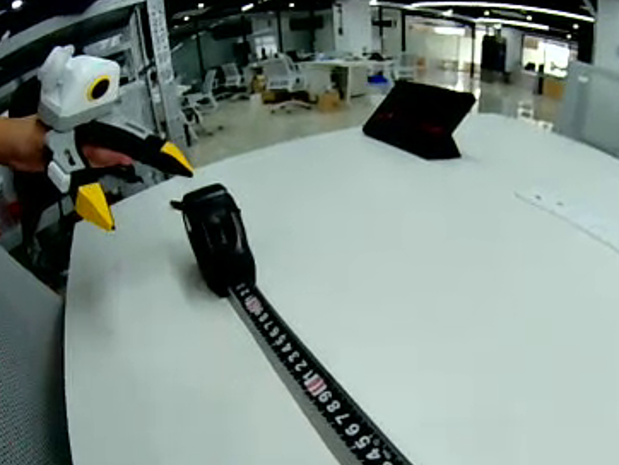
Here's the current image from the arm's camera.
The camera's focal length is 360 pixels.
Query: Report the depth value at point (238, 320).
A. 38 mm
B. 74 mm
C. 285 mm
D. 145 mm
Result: C
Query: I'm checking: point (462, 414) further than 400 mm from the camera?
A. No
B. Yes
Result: A
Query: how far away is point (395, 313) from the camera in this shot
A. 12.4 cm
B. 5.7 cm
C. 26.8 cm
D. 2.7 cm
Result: C
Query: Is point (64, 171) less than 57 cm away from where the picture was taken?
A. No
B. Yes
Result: B
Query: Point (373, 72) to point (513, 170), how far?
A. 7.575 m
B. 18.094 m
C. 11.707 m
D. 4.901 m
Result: D
